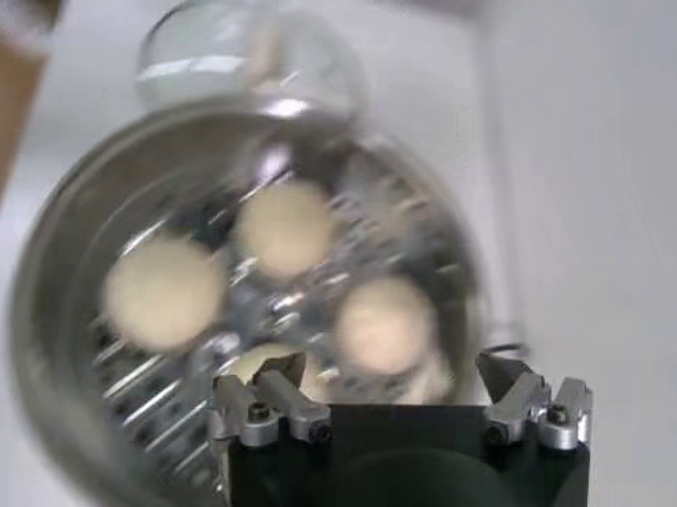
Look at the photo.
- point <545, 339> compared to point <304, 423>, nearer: point <304, 423>
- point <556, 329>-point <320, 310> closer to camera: point <320, 310>
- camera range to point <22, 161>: 51.1 cm
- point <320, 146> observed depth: 38.2 cm
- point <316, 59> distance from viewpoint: 64.4 cm
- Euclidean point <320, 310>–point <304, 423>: 21.4 cm
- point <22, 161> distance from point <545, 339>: 62.9 cm
